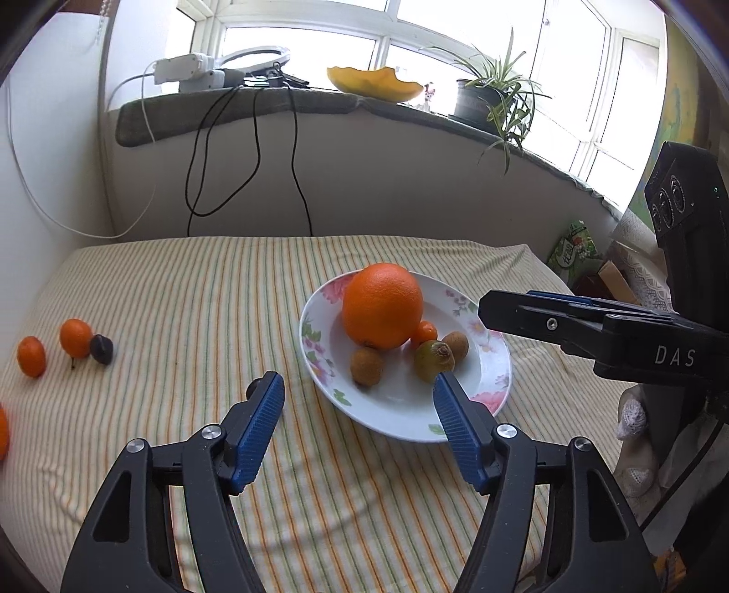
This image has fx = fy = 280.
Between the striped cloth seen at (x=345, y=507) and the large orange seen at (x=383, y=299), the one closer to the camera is the striped cloth.
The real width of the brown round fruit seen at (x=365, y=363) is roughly 2.3 cm.
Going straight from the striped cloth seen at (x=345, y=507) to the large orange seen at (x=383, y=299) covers 14.2 cm.
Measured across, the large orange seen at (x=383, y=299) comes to 6.1 cm.
